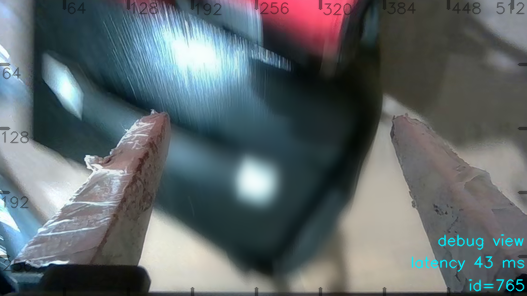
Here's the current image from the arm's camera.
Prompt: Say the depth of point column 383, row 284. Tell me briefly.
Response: 43.9 cm, roughly.

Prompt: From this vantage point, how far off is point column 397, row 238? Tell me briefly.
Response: 39.7 cm from the camera.

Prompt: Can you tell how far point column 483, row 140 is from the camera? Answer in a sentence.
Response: It's 31.9 cm away.

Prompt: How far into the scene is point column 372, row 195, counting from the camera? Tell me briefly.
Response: Close to 37.9 cm.

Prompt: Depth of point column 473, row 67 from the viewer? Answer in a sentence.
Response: The camera is 29.4 cm from point column 473, row 67.

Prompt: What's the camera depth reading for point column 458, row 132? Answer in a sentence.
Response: It's 32.2 cm away.

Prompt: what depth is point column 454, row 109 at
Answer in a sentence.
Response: It's 31.3 cm away.

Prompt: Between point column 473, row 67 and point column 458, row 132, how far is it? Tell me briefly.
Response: Approximately 6.9 cm.

